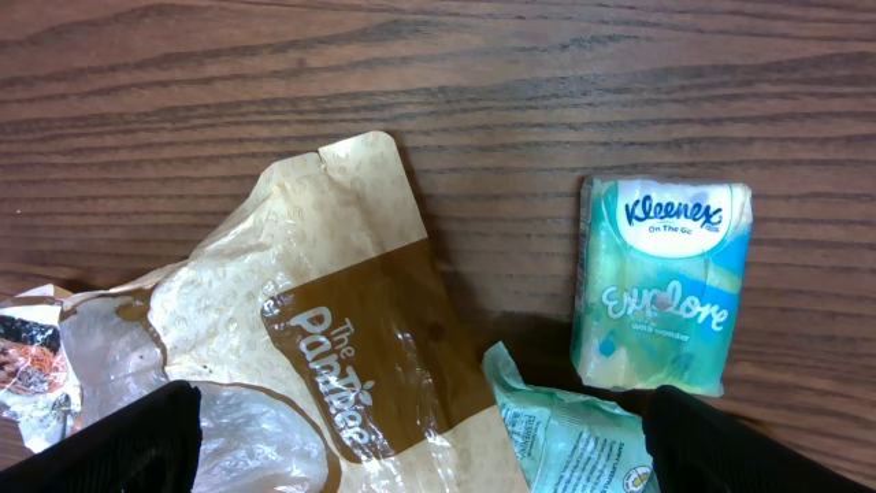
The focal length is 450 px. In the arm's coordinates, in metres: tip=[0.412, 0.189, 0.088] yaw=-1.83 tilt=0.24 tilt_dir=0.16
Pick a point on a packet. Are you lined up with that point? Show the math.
Packet: at (664, 230)
Where the gripper would land: (454, 294)
Offset right in the image ≈ 0.070 m
Offset up in the image ≈ 0.028 m
Image right, in the arm's axes = (cos(yaw), sin(yaw)) = (cos(-1.83), sin(-1.83)) = (-0.256, -0.967)
Image up, in the arm's axes = (-sin(yaw), cos(yaw)) = (0.967, -0.256)
Move = offset right * image right + offset up * image up = 0.070 * (-0.256, -0.967) + 0.028 * (0.967, -0.256) = (0.009, -0.075) m
New position = tip + move = (0.412, 0.189) + (0.009, -0.075) = (0.421, 0.114) m
Length of the move = sqrt(0.009^2 + (-0.075)^2) = 0.076 m
Lined up (within 0.02 m)? 0.076 >= 0.02, so no
